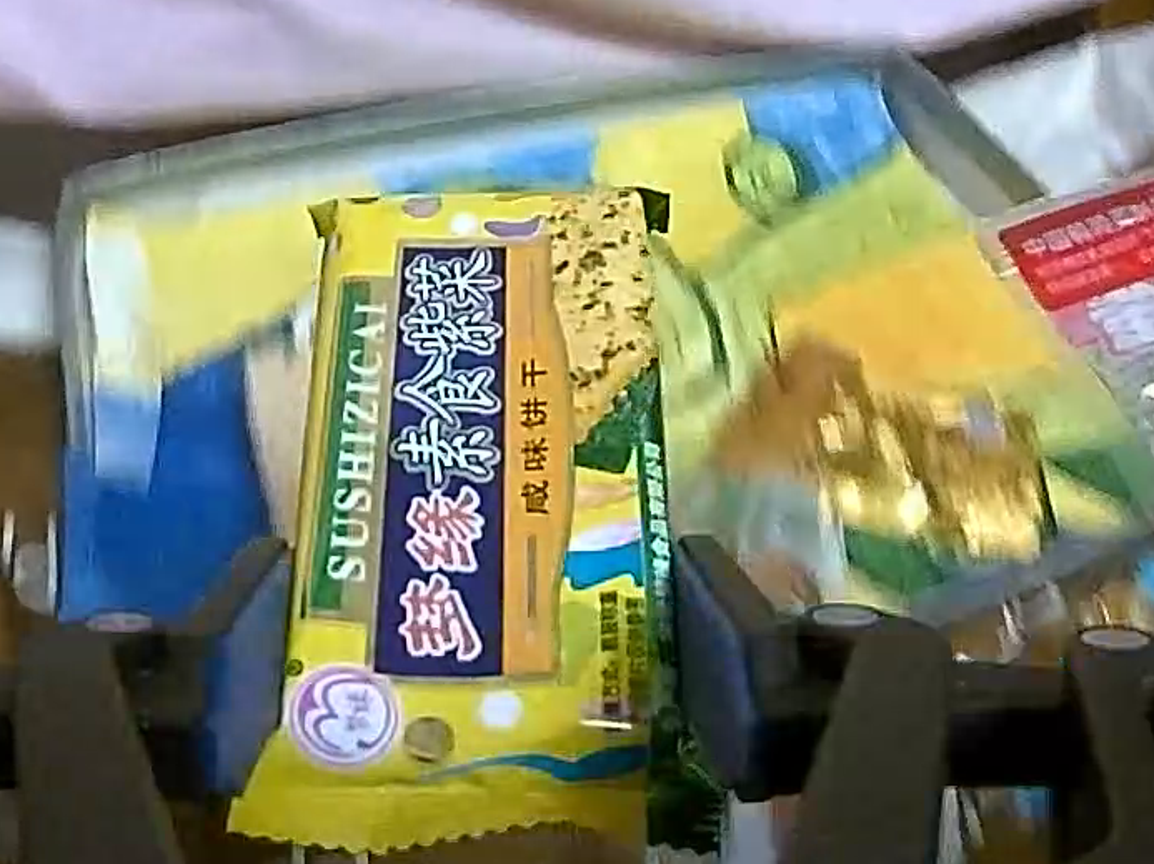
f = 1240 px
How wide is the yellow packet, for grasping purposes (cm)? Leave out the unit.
4.7
